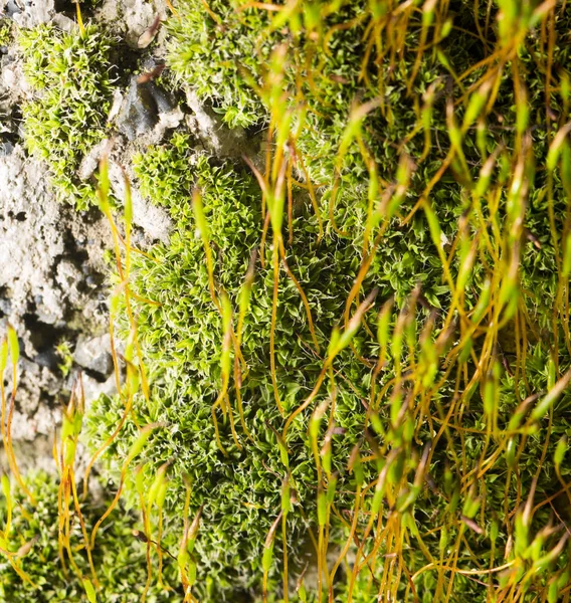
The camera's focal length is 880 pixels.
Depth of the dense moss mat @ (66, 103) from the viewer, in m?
0.059 meters
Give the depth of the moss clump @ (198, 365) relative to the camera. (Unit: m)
0.060 meters
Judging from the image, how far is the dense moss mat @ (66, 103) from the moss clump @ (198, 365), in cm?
2.0 centimeters
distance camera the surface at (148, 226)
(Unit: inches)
2.4 inches
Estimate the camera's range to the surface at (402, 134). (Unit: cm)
5.5 centimeters
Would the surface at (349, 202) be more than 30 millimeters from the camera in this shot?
Yes
